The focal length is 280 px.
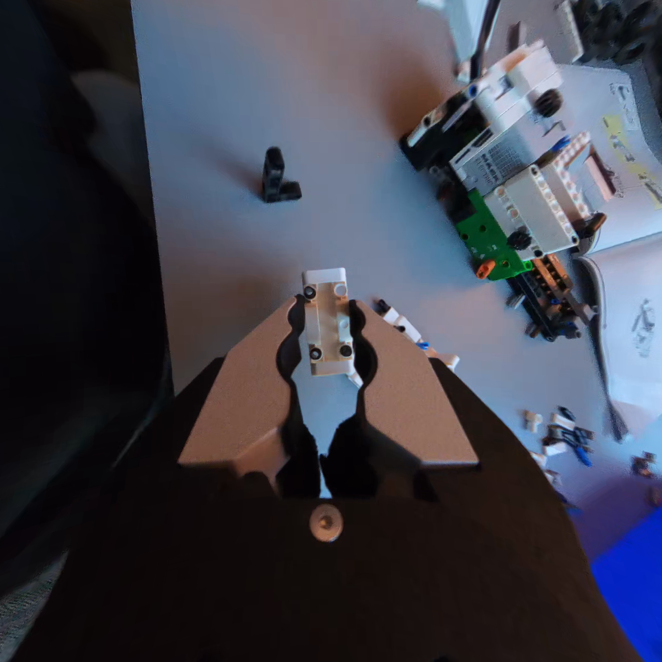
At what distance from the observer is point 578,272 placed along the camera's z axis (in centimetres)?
27.0

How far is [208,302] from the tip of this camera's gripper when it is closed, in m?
0.067

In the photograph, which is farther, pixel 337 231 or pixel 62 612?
pixel 337 231

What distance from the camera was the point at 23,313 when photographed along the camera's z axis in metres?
0.115

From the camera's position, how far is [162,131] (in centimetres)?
15.2

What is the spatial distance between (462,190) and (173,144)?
194mm

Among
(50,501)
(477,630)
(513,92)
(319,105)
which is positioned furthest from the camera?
(319,105)

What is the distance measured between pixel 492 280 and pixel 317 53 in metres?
0.207

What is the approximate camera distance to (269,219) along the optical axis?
169 mm

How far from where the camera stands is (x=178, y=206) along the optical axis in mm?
152

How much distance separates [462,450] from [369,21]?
292mm

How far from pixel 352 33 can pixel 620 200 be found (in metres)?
0.281

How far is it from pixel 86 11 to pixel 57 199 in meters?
0.112

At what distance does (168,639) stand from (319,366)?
114mm

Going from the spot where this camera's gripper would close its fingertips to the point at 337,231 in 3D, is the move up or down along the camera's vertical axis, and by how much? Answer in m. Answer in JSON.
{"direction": "up", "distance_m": 0.051}

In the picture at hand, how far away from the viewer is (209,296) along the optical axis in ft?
0.505

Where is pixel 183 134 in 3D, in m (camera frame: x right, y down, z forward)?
(-0.082, -0.110, 0.155)

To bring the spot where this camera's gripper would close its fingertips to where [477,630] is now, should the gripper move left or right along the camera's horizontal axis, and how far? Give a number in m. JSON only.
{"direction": "right", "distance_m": 0.021}

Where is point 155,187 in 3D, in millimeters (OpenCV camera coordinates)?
(-93, -77, 148)

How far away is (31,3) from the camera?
5.30 inches

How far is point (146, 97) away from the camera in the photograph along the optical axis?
150 mm

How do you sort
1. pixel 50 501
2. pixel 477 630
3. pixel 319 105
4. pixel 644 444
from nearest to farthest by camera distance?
1. pixel 477 630
2. pixel 50 501
3. pixel 319 105
4. pixel 644 444

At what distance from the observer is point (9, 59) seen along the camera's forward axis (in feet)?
0.383

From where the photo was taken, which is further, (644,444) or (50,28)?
(644,444)

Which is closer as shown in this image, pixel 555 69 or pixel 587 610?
pixel 587 610

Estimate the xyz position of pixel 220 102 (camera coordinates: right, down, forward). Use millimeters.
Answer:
(-65, -135, 164)

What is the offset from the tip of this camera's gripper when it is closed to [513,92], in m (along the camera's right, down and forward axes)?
(0.104, -0.120, 0.005)
